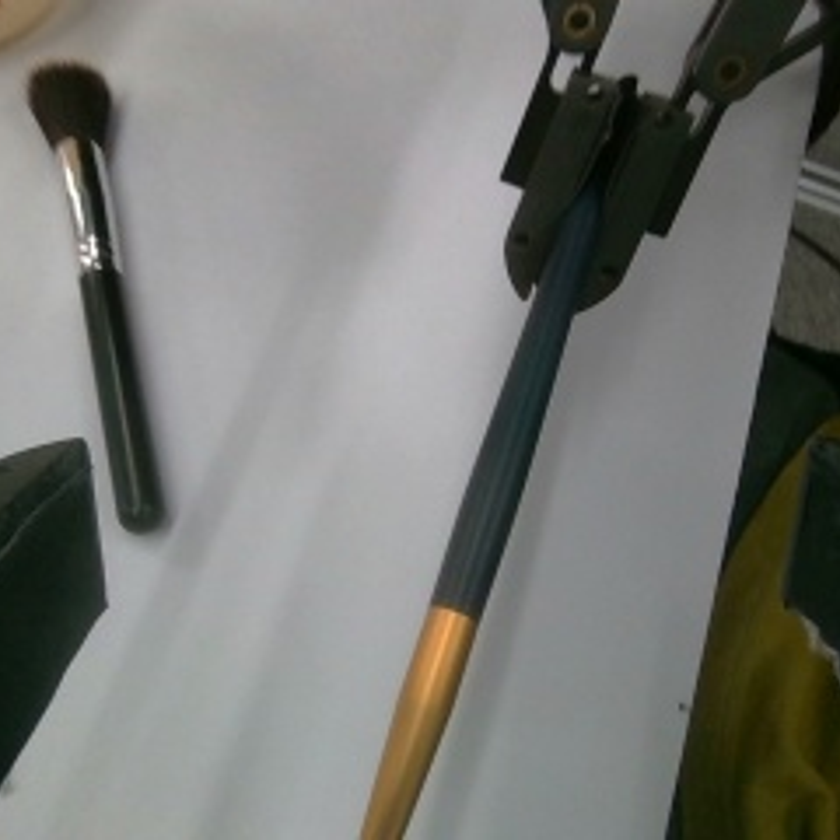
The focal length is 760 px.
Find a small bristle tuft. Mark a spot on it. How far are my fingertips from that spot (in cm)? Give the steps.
Where the fingertips would meet: pixel (428, 471), depth ≈ 11.4 cm
Small bristle tuft: pixel (68, 85), depth ≈ 22.6 cm
Forward = object depth − fingertip depth = 22.6 − 11.4 = 11.2 cm
Right of the fingertips ≈ -9.8 cm
Down from the fingertips ≈ -10.8 cm
Straight-line distance = √(forward² + right² + down²) = √(11.2² + (-9.8)² + (-10.8)²) = 18.4 cm
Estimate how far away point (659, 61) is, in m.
0.284
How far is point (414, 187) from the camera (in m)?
0.247
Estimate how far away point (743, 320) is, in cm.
24.1
